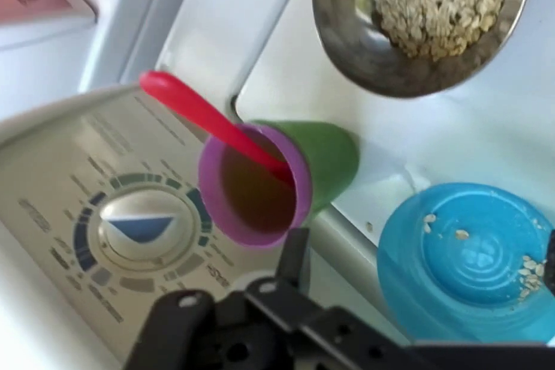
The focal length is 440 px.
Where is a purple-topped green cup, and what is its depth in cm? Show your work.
Position in the image: (258, 206)
Edges: (199, 184), (349, 184)
Apparent size = 349 − 199 = 150 px
Actual size ≈ 10.8 cm
Distance = focal length × actual size ÷ apparent size = 440 × 10.8 ÷ 150 = 31.7 cm
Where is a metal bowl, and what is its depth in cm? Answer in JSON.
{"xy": [397, 76], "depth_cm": 27.2}
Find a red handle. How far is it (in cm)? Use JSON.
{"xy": [162, 85], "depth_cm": 21.4}
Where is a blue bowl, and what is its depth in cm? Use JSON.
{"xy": [450, 283], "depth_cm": 32.8}
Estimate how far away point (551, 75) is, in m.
0.27
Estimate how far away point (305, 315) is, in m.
0.10
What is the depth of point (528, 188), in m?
0.29
